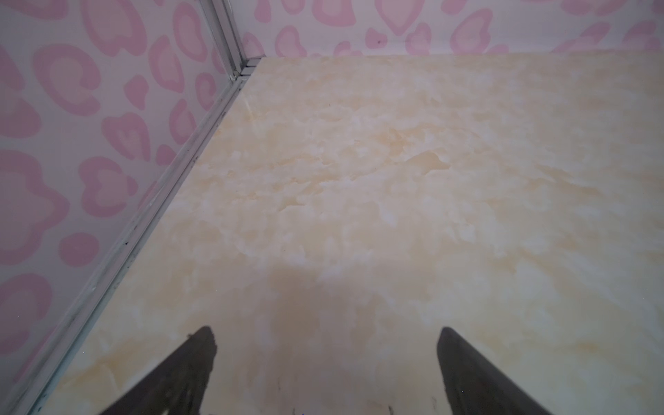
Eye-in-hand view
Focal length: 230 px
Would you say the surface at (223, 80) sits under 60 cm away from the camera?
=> yes
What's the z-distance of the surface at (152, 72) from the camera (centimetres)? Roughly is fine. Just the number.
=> 31
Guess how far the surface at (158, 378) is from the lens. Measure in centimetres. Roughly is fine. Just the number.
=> 7
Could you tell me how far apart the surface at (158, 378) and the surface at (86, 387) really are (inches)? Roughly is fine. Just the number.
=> 7
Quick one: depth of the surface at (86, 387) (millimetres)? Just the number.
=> 162
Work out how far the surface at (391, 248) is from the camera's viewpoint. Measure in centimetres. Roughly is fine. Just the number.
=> 20
